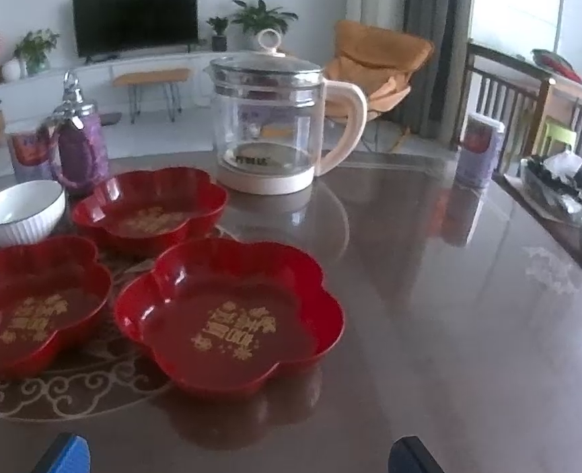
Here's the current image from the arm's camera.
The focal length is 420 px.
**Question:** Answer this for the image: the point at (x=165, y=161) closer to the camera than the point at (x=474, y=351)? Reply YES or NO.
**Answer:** NO

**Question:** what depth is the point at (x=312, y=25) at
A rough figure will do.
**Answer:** 282 centimetres

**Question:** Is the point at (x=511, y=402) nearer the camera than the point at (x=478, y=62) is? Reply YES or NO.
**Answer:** YES

